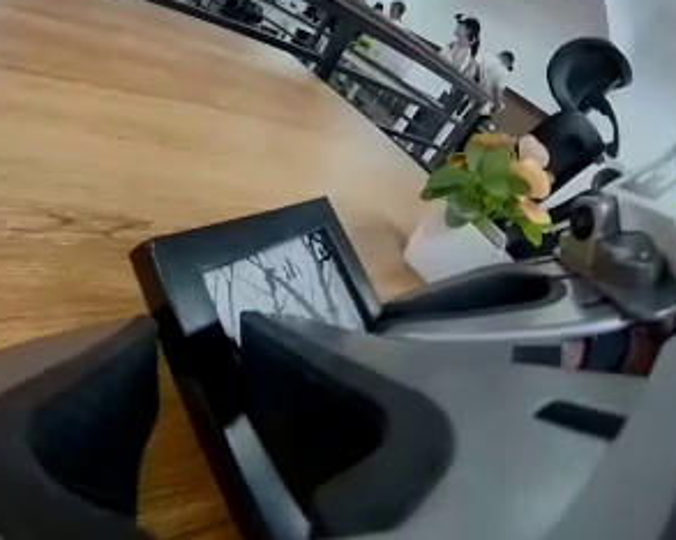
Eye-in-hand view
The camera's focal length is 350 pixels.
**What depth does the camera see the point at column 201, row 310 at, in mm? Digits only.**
107

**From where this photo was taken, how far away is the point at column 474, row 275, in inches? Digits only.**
8.6

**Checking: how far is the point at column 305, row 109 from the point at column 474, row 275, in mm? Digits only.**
400

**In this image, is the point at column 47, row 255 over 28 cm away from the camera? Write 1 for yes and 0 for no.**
0

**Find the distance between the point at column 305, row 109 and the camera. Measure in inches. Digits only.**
20.0

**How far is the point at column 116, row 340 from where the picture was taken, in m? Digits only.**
0.076

